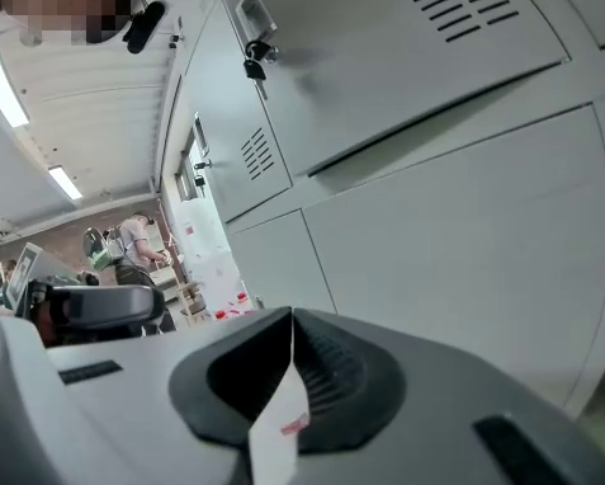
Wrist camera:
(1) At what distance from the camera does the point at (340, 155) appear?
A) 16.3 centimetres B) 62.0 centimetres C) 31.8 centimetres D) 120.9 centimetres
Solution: A) 16.3 centimetres
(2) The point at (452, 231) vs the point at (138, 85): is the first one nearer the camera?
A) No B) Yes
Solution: B) Yes
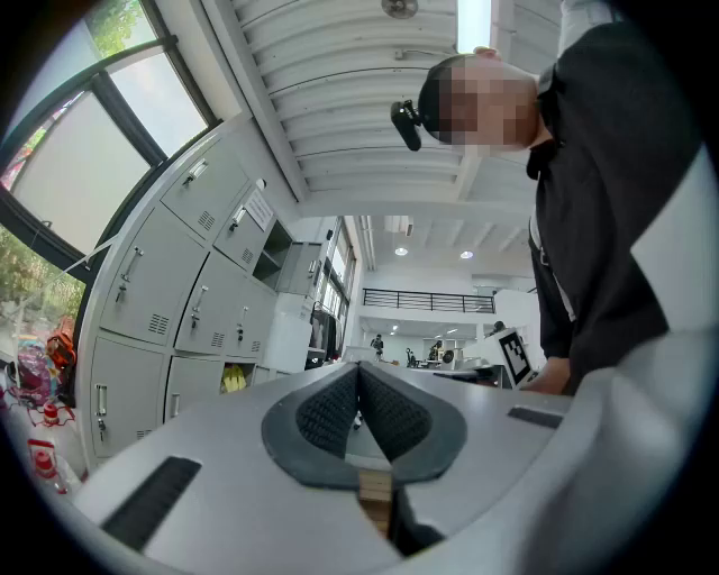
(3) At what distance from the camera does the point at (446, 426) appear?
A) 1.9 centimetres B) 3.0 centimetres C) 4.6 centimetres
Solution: C) 4.6 centimetres
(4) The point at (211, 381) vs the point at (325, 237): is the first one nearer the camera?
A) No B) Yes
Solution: B) Yes
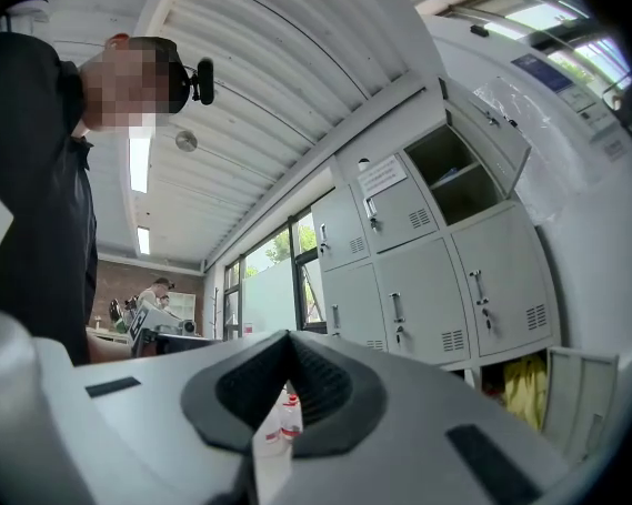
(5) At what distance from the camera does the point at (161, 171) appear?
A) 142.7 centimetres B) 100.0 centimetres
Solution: A) 142.7 centimetres
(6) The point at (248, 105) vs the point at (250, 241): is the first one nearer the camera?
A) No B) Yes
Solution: B) Yes
